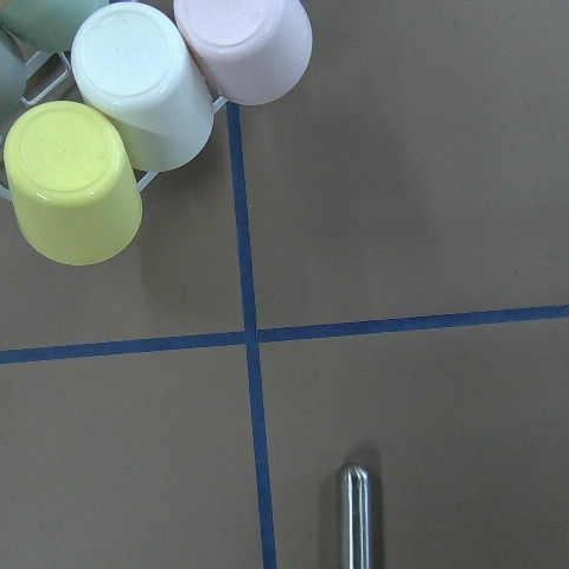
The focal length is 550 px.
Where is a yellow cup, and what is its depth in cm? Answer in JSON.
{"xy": [77, 202], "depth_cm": 27.2}
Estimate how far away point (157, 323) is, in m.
0.418
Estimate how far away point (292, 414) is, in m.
0.413
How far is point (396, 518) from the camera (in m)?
0.407
